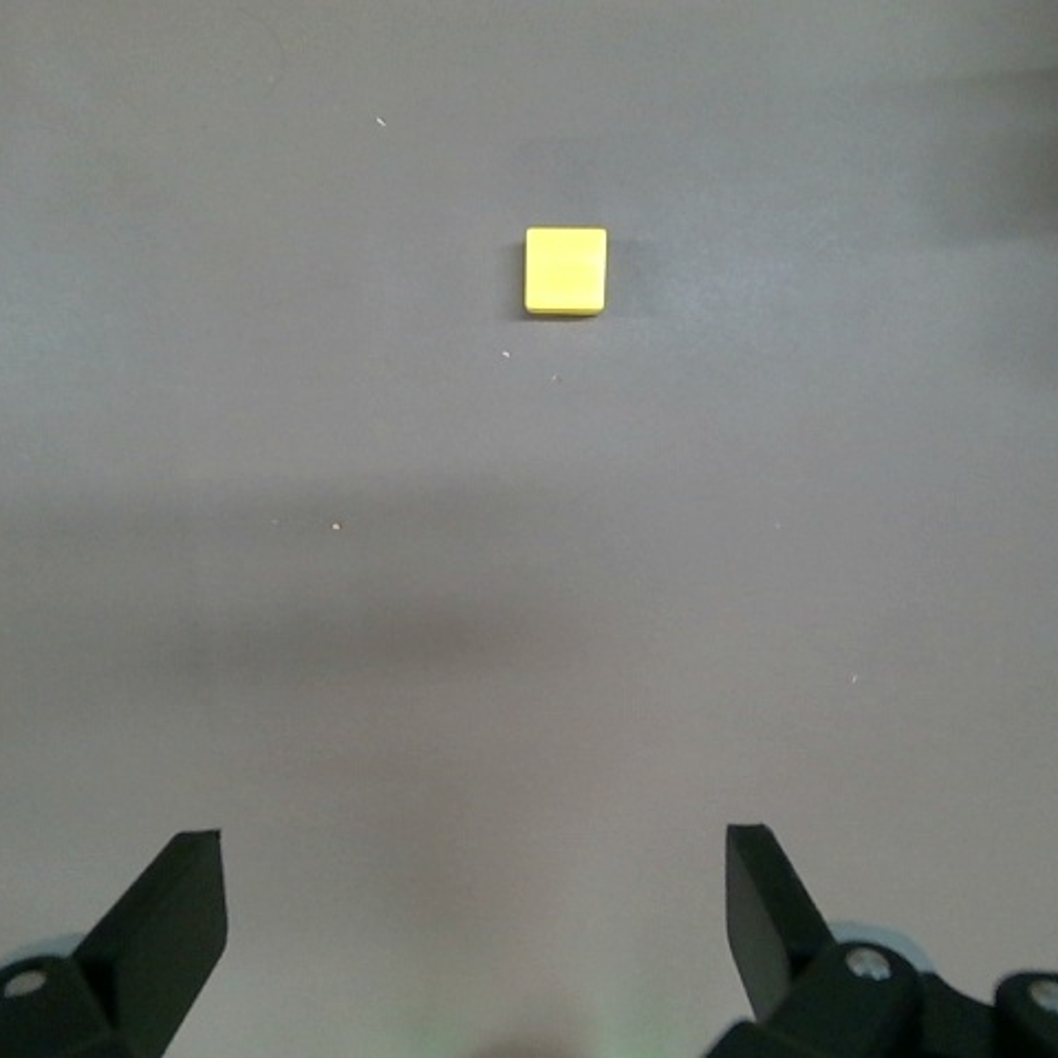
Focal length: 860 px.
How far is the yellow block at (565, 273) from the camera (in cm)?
52.0
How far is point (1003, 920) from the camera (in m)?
0.655
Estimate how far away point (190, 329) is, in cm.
59.3
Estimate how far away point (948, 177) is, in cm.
55.6
